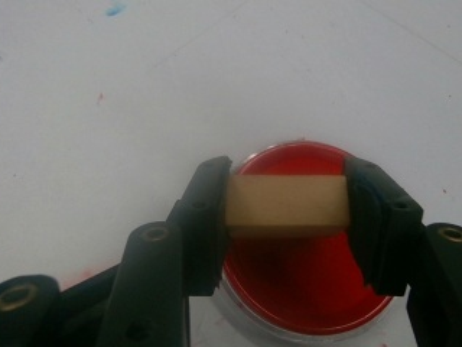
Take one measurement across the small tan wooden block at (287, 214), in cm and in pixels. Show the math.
Physical span ≈ 1.8 cm
Opposite edges: (287, 175), (287, 237)
Apparent span = 237 − 175 = 62 px
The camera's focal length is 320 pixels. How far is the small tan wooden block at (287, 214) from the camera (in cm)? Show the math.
Distance = focal length × physical span / apparent span = 320 × 1.8 / 62 = 9.3 cm
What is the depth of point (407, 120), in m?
0.168
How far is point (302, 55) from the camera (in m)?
0.179
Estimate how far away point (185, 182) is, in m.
0.141
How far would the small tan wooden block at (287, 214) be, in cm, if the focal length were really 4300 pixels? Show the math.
Distance = focal length × physical span / apparent span = 4300 × 1.8 / 62 = 124.8 cm
